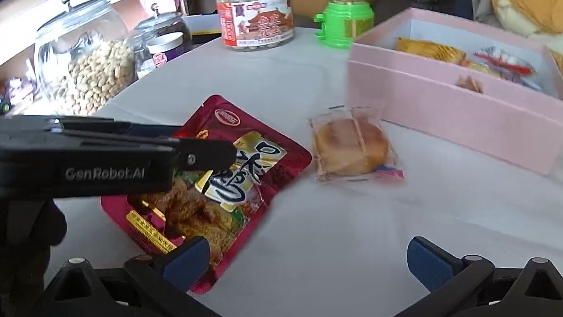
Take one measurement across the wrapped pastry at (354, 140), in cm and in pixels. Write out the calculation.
True size ~ 5.4 cm
Edges: (314, 145), (387, 137)
Apparent size = sqrt((387 - 314)**2 + (145 - 137)**2) = 73 px
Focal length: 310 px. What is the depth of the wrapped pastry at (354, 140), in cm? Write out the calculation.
Depth = focal length * true size / apparent size = 310 * 5.4 / 73 = 22.9 cm
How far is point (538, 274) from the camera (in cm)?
6.8
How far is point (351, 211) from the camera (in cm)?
19.4
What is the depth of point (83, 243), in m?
0.175
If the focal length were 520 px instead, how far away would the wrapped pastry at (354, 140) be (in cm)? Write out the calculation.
Depth = focal length * true size / apparent size = 520 * 5.4 / 73 = 38.5 cm
